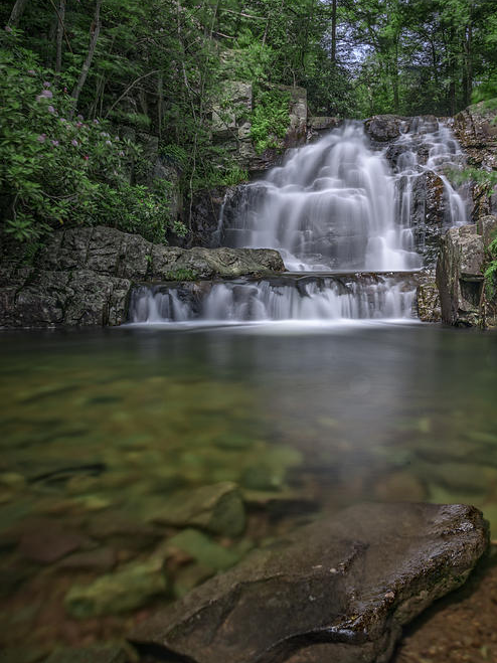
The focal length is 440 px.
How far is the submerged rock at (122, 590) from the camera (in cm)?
118.4
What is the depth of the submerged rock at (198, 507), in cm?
161.2
